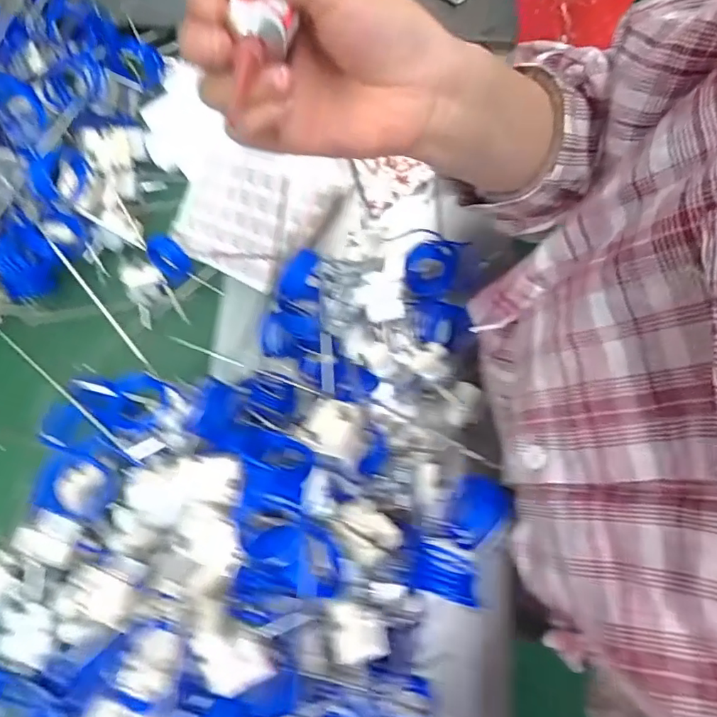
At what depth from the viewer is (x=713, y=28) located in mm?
218

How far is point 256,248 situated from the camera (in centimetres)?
46.2

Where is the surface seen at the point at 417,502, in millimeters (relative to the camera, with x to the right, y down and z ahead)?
(38, 95, 374)

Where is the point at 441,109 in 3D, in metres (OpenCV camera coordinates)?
(0.035, -0.106, 0.216)

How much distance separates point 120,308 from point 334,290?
0.679ft

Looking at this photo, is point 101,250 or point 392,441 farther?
point 101,250

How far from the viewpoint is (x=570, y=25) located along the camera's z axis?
2.714ft

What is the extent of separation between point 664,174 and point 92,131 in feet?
1.523

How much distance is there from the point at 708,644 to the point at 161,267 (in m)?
0.438

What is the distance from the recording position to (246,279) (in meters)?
0.479

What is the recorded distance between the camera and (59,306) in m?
0.476

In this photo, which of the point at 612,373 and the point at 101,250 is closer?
the point at 612,373

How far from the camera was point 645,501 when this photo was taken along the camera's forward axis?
238 mm

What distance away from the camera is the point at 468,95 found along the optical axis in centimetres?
21.8

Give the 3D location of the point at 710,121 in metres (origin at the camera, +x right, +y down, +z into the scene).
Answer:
(0.140, -0.096, 0.208)

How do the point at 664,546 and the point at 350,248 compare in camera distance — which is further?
the point at 350,248

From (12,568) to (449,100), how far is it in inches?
18.71

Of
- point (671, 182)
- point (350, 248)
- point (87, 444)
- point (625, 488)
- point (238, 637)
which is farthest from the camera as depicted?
point (350, 248)

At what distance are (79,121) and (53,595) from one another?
1.339ft

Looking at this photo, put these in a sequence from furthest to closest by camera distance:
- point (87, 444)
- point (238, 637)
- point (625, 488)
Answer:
point (87, 444), point (238, 637), point (625, 488)

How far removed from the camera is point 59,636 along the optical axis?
37.1 centimetres

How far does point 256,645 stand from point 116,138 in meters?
0.445

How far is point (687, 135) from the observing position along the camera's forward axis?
217mm
